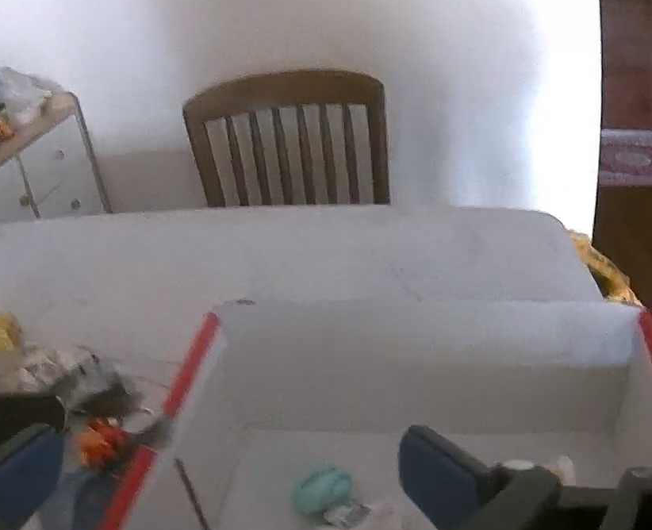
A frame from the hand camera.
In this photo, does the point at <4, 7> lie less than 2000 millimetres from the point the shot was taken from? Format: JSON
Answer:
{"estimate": true}
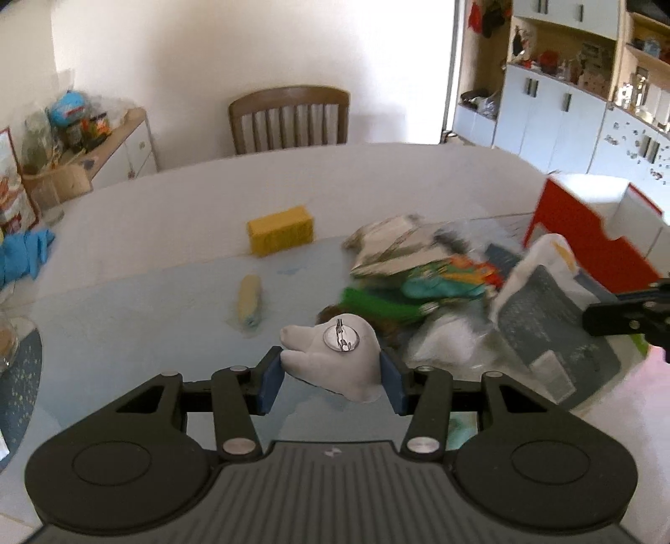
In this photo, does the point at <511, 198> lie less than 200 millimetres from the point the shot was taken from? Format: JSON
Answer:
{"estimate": false}
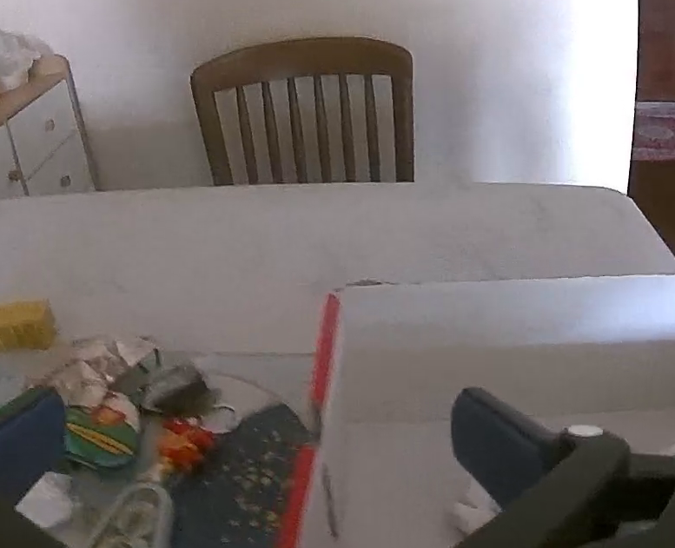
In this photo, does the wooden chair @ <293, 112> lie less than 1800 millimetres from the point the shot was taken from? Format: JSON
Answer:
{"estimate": true}
